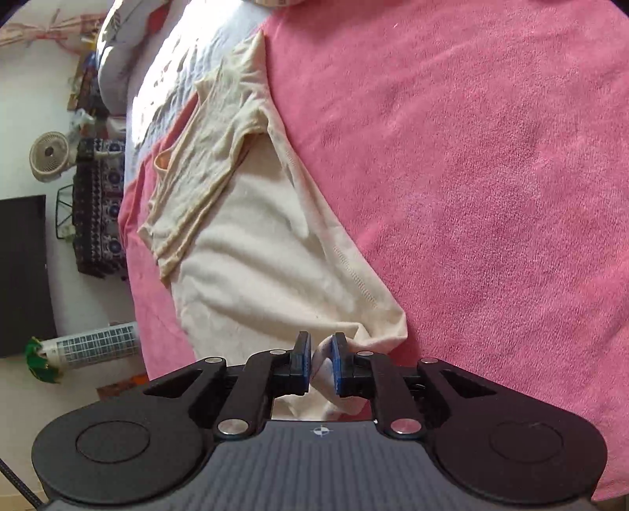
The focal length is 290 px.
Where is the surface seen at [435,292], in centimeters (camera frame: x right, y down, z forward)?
(8.5, 1.5, 20.6)

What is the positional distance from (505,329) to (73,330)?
6.186 ft

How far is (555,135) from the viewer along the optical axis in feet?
0.431

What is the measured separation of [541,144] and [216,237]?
1.212 ft

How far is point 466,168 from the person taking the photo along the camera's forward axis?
179 millimetres

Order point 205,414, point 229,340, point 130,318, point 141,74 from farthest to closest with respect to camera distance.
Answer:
point 130,318, point 141,74, point 229,340, point 205,414

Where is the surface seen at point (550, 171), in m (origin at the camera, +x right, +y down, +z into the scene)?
(0.150, -0.066, 0.139)

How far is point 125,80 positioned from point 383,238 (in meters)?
1.082

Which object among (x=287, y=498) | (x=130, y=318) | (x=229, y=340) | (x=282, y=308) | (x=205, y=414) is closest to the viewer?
(x=287, y=498)

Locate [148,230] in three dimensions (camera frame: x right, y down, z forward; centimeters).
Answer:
(-35.0, -8.4, 52.1)

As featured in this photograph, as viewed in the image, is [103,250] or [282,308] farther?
[103,250]

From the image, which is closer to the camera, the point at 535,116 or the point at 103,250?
the point at 535,116

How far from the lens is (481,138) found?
16.8 cm

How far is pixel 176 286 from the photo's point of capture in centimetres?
46.9

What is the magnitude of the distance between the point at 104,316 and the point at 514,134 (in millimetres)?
1915

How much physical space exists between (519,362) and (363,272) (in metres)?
0.139

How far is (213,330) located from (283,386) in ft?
1.170

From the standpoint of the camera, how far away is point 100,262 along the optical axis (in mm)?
1244

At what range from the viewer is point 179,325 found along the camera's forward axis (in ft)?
1.686

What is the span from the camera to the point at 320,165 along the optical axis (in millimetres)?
264

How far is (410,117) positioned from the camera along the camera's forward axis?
0.201 m

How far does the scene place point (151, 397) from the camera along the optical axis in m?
0.062

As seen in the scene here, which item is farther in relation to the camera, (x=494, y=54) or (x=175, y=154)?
(x=175, y=154)
